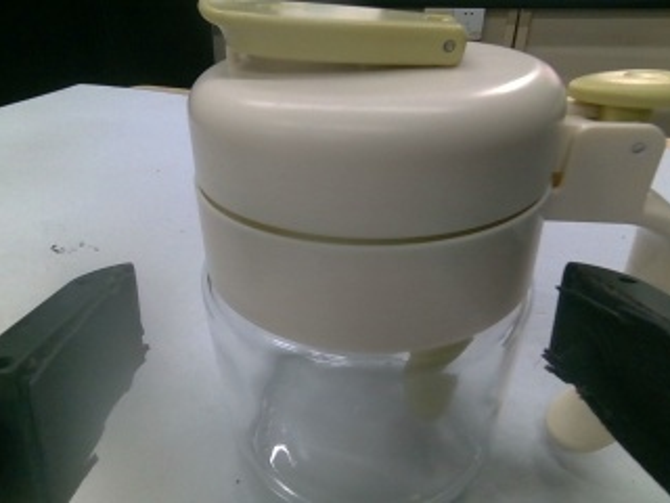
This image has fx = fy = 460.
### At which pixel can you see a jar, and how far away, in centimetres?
(375,273), 8.2 cm

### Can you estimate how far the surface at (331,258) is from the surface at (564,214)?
roughly 5.3 cm

